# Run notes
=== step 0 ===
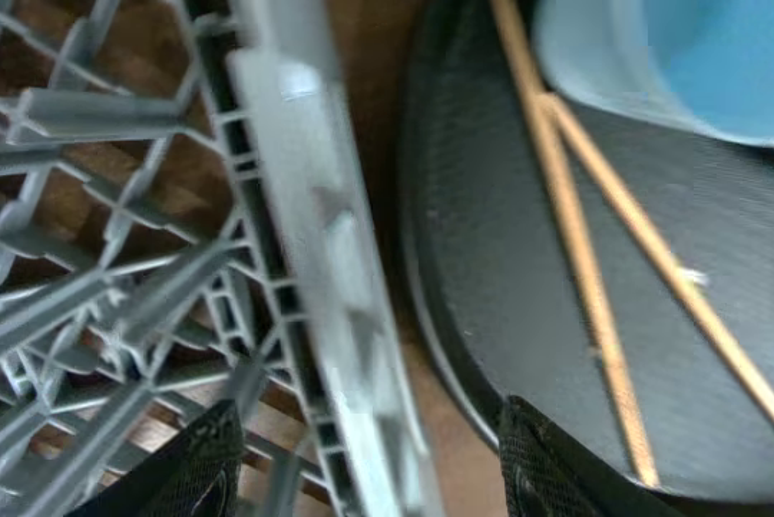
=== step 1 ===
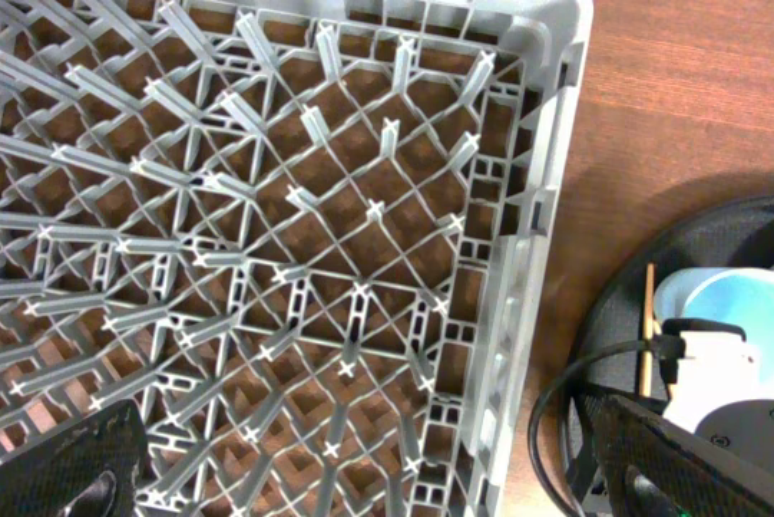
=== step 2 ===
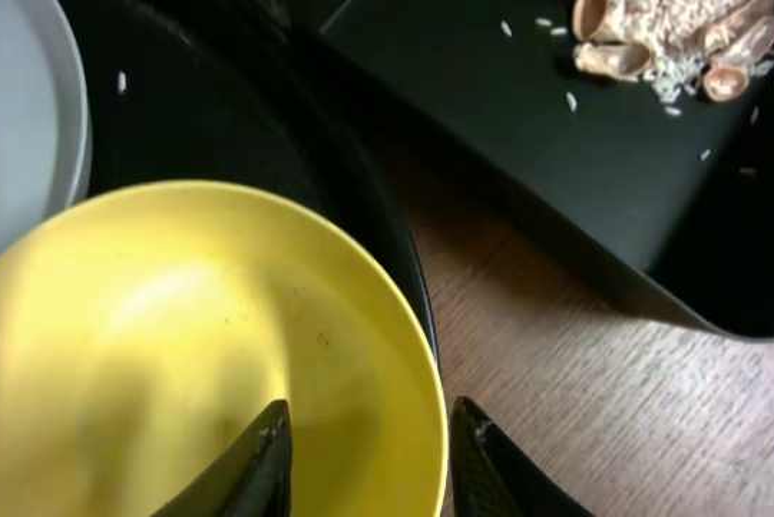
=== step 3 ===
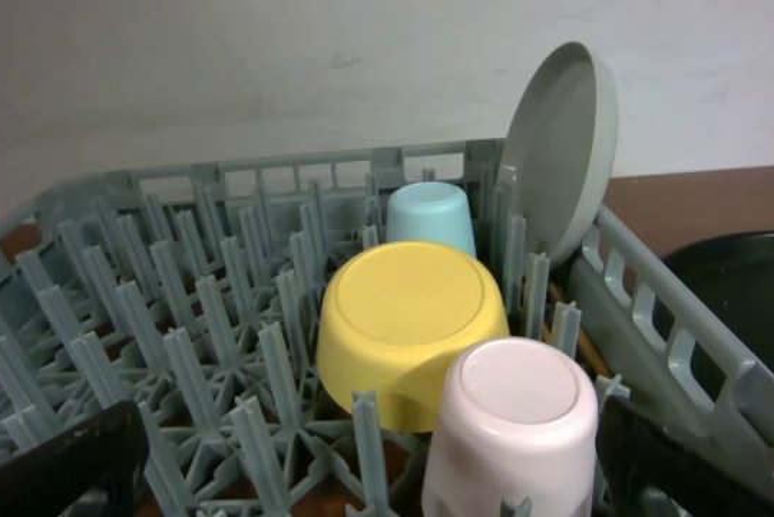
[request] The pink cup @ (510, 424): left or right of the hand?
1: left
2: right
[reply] 2
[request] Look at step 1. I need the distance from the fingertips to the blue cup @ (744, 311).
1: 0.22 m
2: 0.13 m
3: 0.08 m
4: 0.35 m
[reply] 4
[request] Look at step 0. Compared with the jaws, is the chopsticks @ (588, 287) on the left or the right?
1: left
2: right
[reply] 2
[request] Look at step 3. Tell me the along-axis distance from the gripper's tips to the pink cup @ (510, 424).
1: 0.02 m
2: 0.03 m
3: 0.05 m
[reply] 3
